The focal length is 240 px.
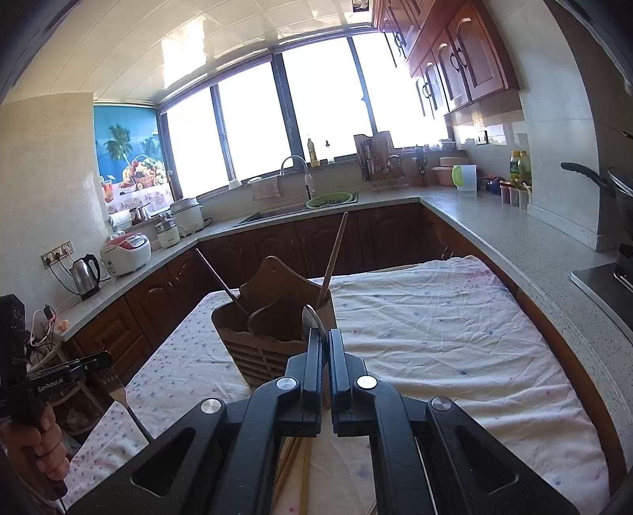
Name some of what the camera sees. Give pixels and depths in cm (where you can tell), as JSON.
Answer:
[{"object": "metal fork", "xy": [122, 400]}, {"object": "metal spoon", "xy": [312, 319], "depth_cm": 12.5}, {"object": "kettle", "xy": [85, 275]}]

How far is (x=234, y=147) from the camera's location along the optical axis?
1.95m

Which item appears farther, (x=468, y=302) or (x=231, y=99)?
(x=231, y=99)

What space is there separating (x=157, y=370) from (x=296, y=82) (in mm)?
2211

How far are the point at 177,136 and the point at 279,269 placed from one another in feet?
8.49

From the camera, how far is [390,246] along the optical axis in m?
1.35

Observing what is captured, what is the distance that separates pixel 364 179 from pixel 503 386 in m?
1.53

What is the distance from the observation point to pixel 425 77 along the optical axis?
110.0 cm

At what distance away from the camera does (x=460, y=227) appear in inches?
26.17

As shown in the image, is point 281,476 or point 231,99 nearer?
point 281,476

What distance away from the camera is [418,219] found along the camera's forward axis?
4.103 feet

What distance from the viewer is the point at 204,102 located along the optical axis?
5.748ft

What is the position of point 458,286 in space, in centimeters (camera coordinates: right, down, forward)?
(29.5, 3.2, 46.7)

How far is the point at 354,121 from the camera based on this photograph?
1713 millimetres

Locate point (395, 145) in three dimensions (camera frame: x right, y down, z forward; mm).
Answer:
(603, -1025, 1726)

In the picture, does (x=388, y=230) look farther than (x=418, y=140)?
No

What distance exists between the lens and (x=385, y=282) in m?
0.55

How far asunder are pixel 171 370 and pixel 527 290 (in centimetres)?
70.5
